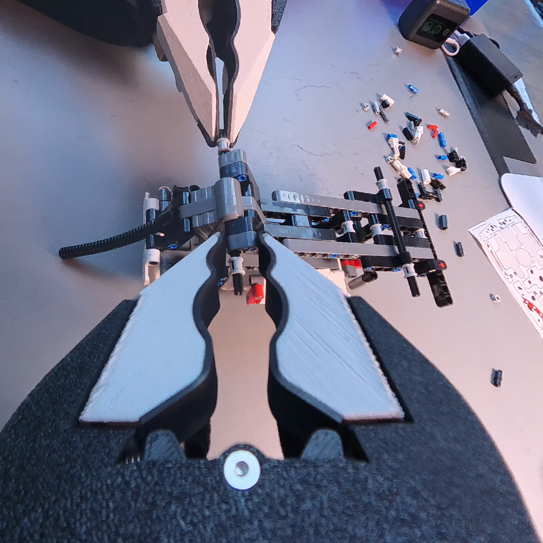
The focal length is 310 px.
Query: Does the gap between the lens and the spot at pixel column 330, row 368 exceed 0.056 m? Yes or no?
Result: yes
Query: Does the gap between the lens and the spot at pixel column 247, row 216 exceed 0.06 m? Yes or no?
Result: yes
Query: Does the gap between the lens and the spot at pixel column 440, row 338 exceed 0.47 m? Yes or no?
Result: no
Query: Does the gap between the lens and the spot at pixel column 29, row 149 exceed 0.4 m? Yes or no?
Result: no
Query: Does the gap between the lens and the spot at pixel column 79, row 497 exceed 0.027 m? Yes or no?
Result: yes
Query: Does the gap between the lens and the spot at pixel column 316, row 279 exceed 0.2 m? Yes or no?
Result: no
